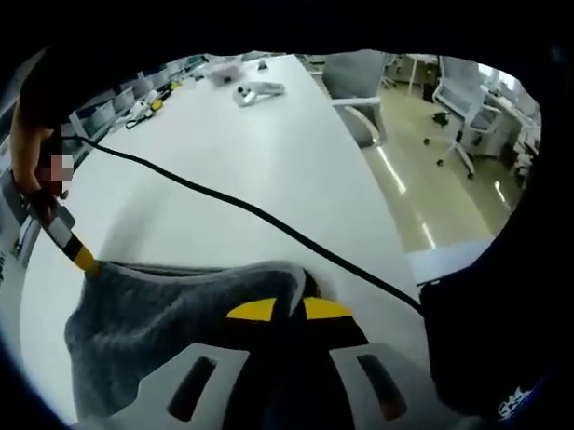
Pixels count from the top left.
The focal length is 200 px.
**Question:** How much distance lies between the spot at pixel [422, 213] and the spot at pixel [377, 298], point to point, in cm? Just the number.
**Answer:** 134.8

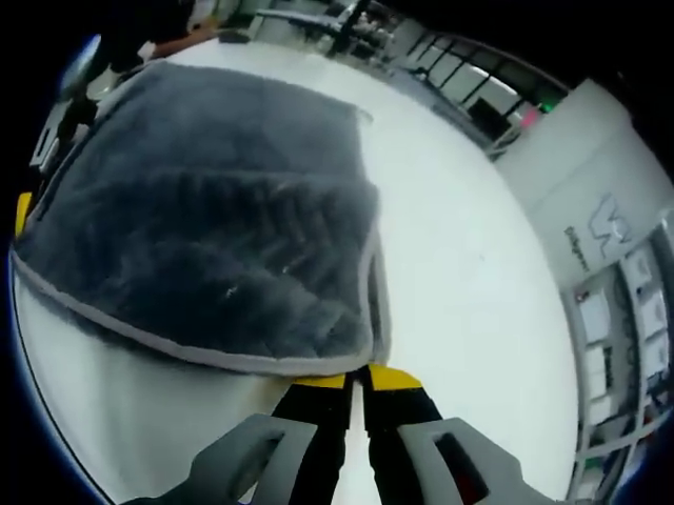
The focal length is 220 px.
**Question:** How much distance lies between the spot at pixel [495, 390] and the spot at pixel [432, 230], point to point, in cm? Just the number.
**Answer:** 18.2

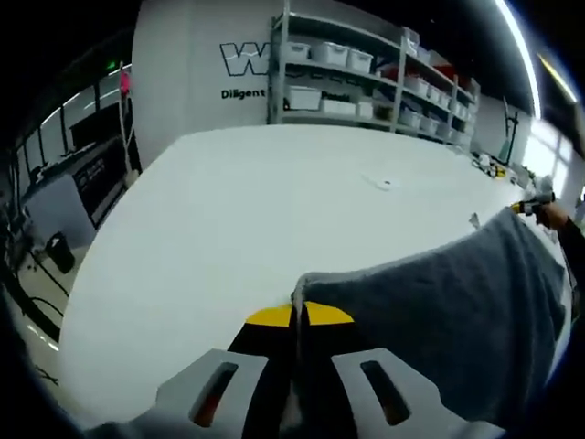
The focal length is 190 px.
**Question:** How much distance lies between the spot at pixel [271, 84] and the spot at pixel [218, 323], point to point, in cm? Just the number.
**Answer:** 247.4

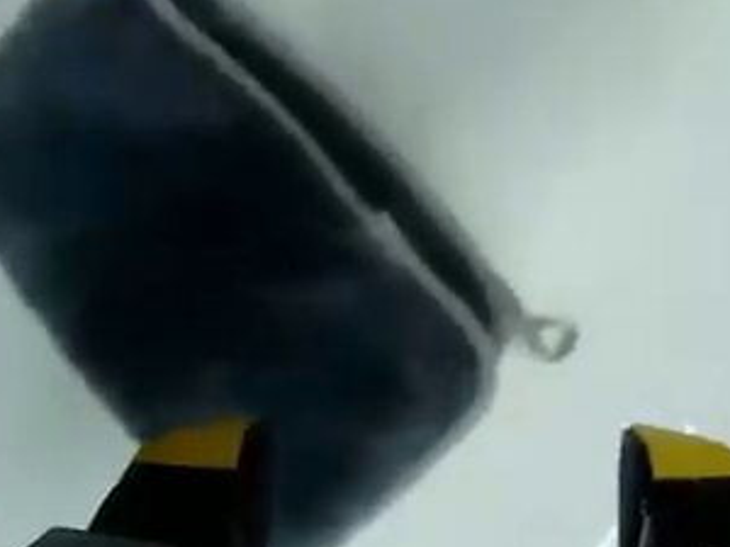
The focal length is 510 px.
**Question:** How much distance lies between the spot at pixel [429, 13] and the spot at pixel [244, 200], point to point, in cm? Just the number.
**Answer:** 14.6

